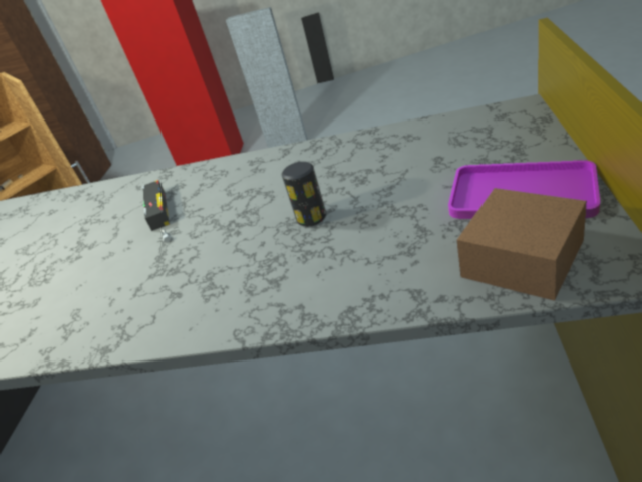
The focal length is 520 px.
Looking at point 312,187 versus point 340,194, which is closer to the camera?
point 312,187

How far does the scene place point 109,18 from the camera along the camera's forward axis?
8.120 ft

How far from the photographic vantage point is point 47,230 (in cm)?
135.2

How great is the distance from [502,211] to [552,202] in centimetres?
7.7

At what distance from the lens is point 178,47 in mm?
2541

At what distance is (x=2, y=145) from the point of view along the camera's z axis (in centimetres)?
242.5

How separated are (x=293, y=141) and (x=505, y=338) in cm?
175.2

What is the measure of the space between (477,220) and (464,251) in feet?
0.195

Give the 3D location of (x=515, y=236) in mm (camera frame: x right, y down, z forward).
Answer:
(291, -7, 779)

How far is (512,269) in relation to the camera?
30.56 inches

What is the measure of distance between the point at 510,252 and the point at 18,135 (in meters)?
2.345

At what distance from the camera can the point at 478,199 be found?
3.299 feet

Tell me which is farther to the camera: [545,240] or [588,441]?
[588,441]

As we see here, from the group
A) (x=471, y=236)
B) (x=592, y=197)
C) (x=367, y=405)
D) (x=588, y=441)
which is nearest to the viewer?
(x=471, y=236)

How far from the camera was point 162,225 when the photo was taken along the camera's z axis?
3.993 ft

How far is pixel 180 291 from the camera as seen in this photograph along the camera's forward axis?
1.004 meters

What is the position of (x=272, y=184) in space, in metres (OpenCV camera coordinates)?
(-0.118, -0.137, 1.260)
